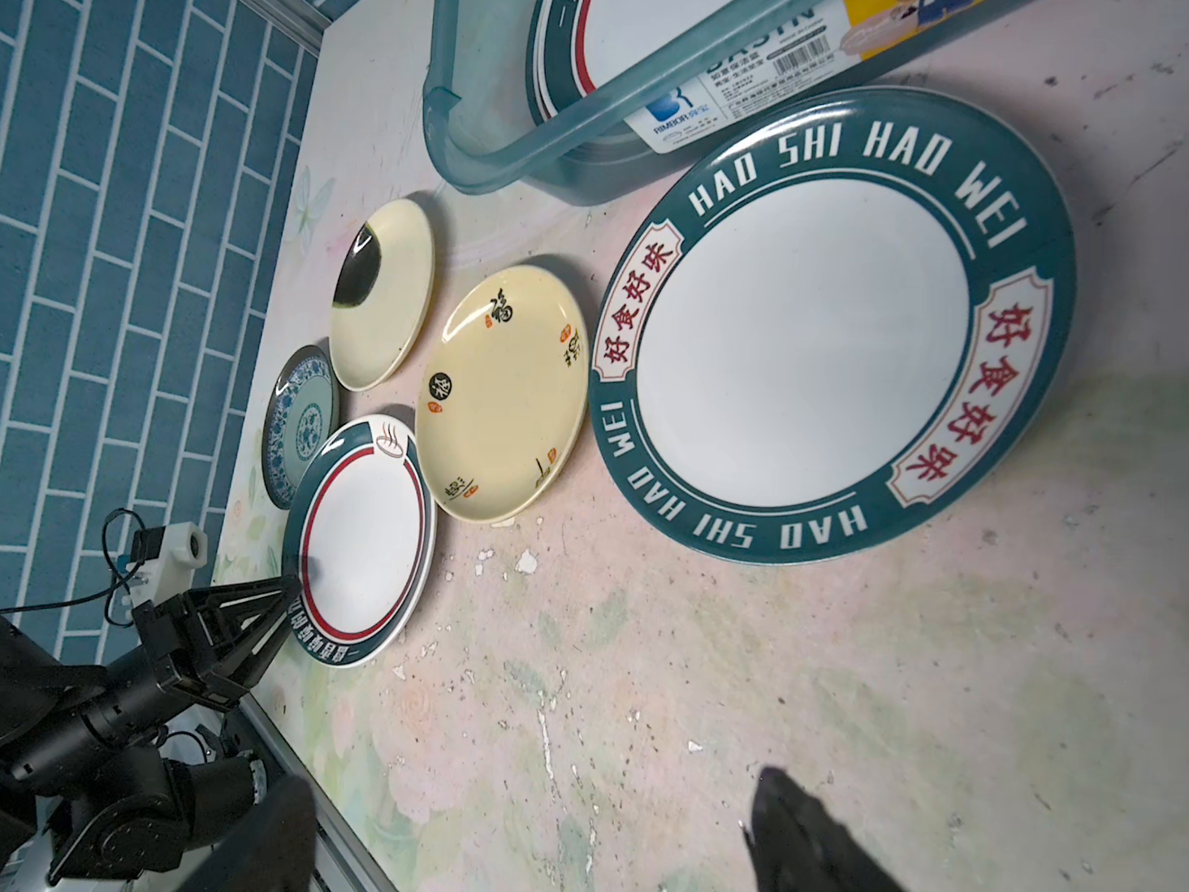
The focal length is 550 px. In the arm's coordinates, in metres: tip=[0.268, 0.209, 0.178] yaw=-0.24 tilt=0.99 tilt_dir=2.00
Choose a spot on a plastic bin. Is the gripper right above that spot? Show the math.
Plastic bin: pixel (577, 153)
Going straight down, the gripper lands at: (817, 704)
Gap right in the image ≈ -0.057 m
Gap up in the image ≈ 0.228 m
Image right, in the arm's axes = (cos(yaw), sin(yaw)) = (cos(-0.24), sin(-0.24)) = (0.971, -0.238)
Image up, in the arm's axes = (-sin(yaw), cos(yaw)) = (0.238, 0.971)
Move = gap right · image right + gap up · image up = -0.057 · (0.971, -0.238) + 0.228 · (0.238, 0.971) = (-0.001, 0.235) m
New position = tip + move = (0.268, 0.209) + (-0.001, 0.235) = (0.267, 0.444) m
Length of the move = √((-0.001)² + 0.235²) = 0.235 m
Lined up (within 0.02 m)? 0.235 ≥ 0.02, so no
